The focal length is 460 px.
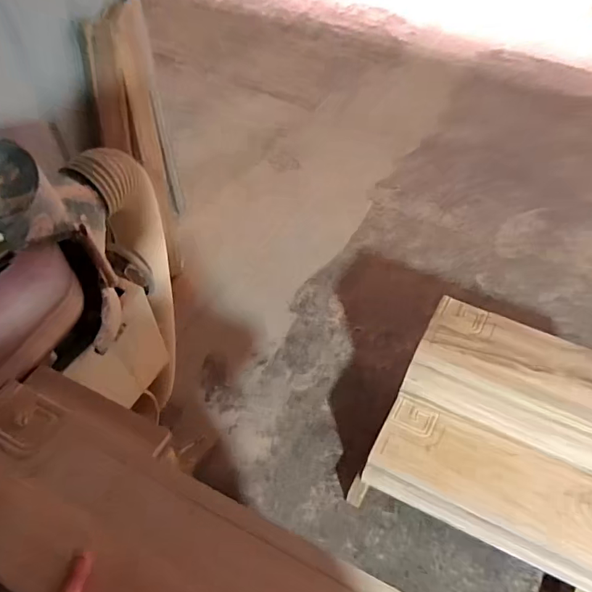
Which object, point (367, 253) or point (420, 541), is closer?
point (420, 541)

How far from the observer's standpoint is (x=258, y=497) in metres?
1.369

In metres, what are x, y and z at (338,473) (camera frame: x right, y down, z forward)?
(0.140, 0.583, 1.414)

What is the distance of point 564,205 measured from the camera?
237.1cm

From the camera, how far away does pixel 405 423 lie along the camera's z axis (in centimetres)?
122.5

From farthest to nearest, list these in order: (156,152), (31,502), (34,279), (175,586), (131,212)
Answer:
(156,152) → (131,212) → (34,279) → (31,502) → (175,586)

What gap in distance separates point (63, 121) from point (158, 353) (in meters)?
1.023

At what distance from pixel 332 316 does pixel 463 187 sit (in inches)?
43.72

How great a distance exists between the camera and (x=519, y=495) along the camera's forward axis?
1.119m

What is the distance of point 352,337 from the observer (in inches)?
71.41

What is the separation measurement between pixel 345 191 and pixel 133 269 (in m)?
1.564

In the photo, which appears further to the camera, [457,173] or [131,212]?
[457,173]

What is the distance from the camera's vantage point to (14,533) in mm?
536

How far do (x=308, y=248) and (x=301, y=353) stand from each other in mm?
604

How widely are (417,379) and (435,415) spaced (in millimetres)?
124

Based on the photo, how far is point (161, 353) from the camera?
1090 mm

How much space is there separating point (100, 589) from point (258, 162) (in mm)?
2294

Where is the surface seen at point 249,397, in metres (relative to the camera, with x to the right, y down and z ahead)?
(-0.167, 0.376, 1.623)

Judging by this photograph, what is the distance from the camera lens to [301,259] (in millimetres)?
2157

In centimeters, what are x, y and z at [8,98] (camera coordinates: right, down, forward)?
(-85.2, -56.4, 151.1)

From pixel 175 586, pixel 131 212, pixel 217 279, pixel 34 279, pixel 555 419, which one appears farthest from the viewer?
pixel 217 279

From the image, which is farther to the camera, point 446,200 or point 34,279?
point 446,200

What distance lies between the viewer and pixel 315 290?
78.12 inches
